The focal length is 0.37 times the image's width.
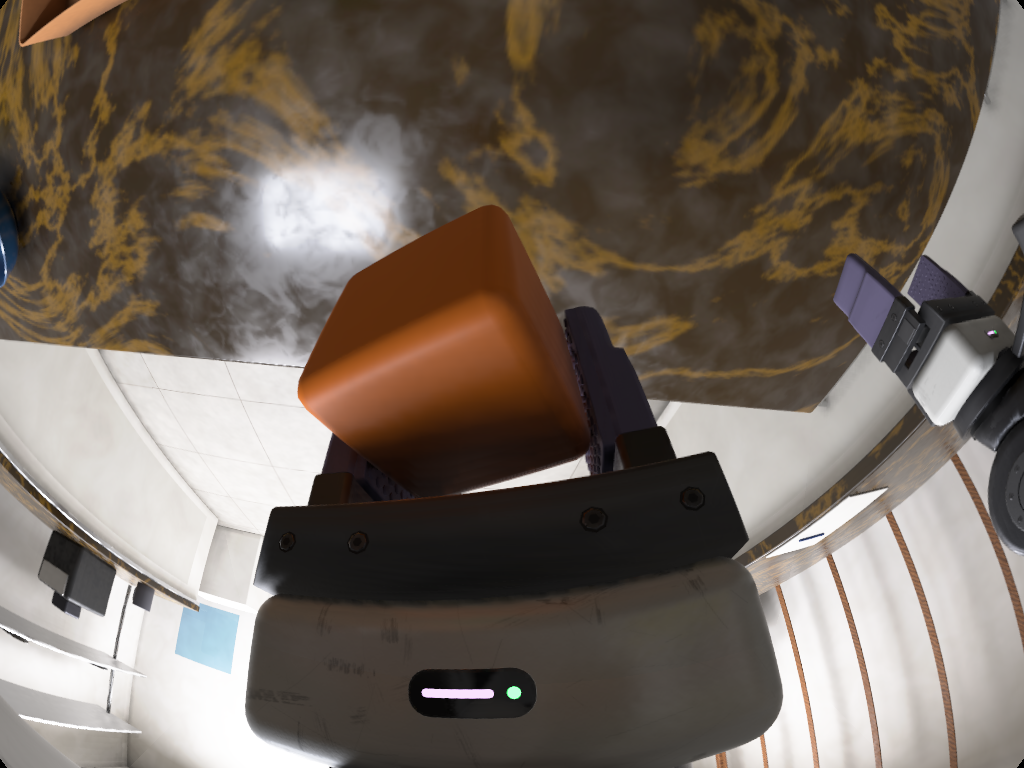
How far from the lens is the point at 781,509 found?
965 millimetres

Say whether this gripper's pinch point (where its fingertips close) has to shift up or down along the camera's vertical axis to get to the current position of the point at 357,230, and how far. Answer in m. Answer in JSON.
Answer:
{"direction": "up", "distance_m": 0.112}

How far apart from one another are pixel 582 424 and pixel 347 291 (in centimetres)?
6.6

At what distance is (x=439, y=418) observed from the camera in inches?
2.84

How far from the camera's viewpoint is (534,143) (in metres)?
0.225

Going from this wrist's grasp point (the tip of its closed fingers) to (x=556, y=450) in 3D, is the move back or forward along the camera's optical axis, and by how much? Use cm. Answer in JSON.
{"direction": "back", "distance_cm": 4.9}

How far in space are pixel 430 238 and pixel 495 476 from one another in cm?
5.9

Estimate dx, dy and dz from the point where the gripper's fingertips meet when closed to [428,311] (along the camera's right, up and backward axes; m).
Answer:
(-0.006, 0.006, 0.070)

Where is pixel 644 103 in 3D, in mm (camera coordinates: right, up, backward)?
(91, 193, -203)

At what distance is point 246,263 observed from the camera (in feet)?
0.868

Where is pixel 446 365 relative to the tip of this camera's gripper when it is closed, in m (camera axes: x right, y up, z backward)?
(-0.003, -0.003, 0.068)

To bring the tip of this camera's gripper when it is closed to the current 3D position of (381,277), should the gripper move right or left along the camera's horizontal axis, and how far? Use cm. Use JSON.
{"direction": "left", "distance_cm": 2.3}

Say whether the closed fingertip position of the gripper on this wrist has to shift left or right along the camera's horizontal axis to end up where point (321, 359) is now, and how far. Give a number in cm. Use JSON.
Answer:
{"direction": "left", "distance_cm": 3.0}

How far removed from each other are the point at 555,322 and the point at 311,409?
63 mm

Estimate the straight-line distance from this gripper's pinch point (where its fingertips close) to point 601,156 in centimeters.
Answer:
19.8

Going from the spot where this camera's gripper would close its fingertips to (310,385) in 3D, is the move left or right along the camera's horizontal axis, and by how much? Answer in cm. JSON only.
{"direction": "left", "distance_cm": 3.1}

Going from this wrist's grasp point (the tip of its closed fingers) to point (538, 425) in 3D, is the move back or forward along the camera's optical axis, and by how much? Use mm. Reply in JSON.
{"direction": "back", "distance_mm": 56}

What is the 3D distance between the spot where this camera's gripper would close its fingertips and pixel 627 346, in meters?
0.262

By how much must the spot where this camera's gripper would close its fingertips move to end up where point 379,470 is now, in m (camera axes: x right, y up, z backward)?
(-0.026, -0.028, 0.039)

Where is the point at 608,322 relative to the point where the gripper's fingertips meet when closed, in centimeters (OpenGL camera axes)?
(9.6, 5.0, -20.8)
